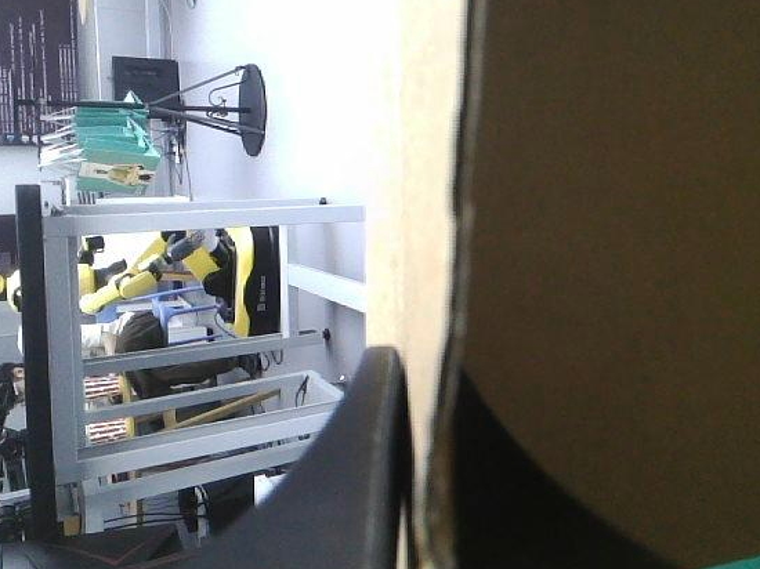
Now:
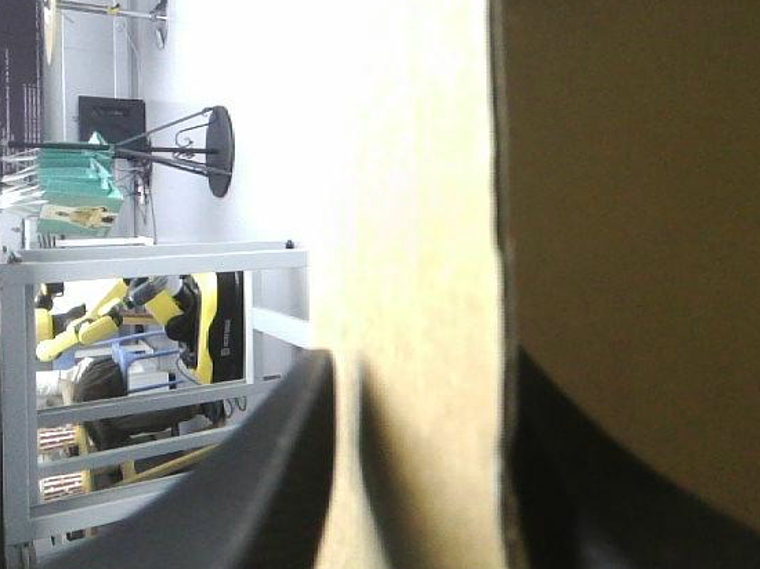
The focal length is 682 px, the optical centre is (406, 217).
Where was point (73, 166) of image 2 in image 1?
[110, 124]
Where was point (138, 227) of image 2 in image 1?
[174, 186]
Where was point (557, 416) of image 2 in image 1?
on the gripper
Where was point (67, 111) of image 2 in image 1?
[101, 70]
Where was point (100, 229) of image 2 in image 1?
[137, 187]
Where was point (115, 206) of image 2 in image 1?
[152, 164]
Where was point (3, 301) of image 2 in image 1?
[47, 252]
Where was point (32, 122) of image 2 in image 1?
[68, 82]
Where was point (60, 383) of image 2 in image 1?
[102, 335]
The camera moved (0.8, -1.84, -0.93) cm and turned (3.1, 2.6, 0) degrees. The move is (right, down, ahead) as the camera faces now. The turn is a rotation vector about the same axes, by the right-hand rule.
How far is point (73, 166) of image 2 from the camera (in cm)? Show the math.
Same point in image 1: (110, 124)
Lens distortion: small
Corrected for the turn = (110, 124) rotated by (-3.1, -2.6, 0) degrees = (74, 160)
Shift in y = 160 - 166 = -6 px, too small to triangulate
Depth by eye: about 247.2 cm
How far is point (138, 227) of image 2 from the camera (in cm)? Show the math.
Same point in image 1: (174, 186)
Lens distortion: small
Corrected for the turn = (174, 186) rotated by (-3.1, -2.6, 0) degrees = (139, 223)
Shift in y = 223 - 227 = -4 px, too small to triangulate
Depth by eye: about 357.2 cm
